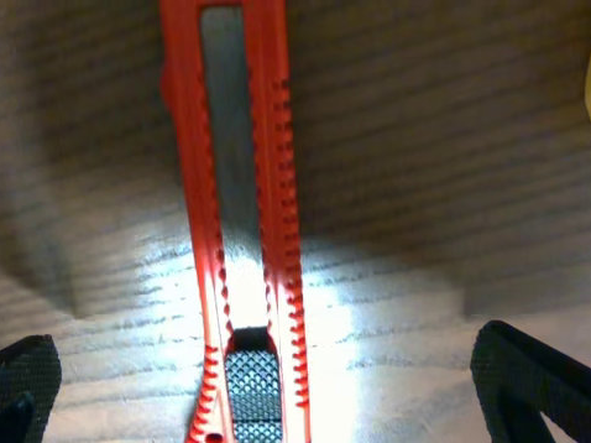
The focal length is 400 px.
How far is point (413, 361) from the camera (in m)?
0.112
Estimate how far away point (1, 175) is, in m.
0.098
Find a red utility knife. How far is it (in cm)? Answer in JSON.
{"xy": [244, 183], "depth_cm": 9.3}
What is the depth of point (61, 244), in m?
0.104
